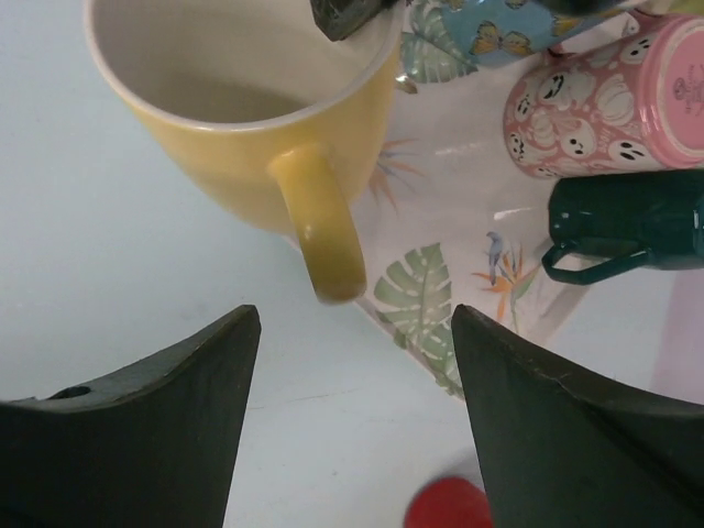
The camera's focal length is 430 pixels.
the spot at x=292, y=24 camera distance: 15.3cm
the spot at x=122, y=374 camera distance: 8.8cm
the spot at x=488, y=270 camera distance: 35.5cm
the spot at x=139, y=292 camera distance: 26.6cm
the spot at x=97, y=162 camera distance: 24.8cm
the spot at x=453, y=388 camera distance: 35.4cm
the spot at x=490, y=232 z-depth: 34.9cm
